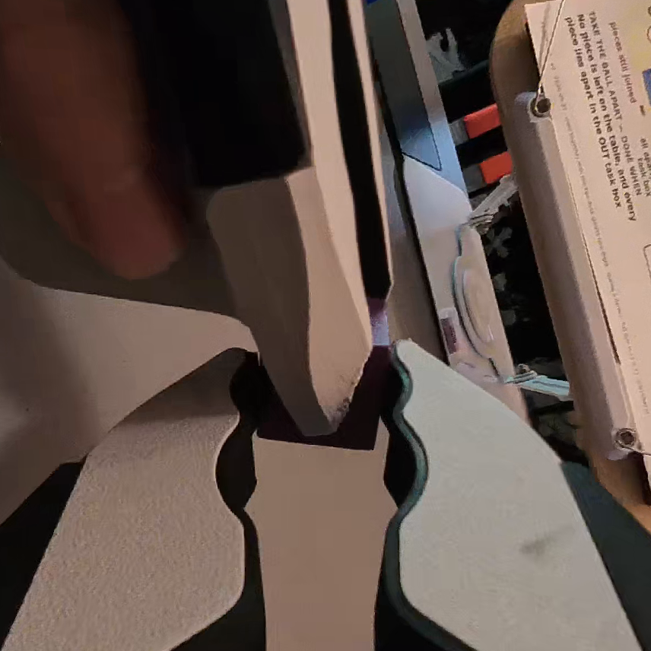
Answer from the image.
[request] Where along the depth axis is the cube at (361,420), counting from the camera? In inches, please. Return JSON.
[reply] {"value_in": 4.7}
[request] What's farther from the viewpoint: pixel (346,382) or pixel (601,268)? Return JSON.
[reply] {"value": "pixel (601,268)"}
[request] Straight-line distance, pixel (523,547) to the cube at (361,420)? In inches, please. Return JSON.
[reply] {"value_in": 1.9}
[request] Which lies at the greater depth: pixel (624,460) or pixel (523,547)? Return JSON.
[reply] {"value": "pixel (624,460)"}
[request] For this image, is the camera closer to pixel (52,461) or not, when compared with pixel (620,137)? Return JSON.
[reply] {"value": true}
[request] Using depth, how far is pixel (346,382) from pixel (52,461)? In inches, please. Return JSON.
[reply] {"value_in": 3.7}
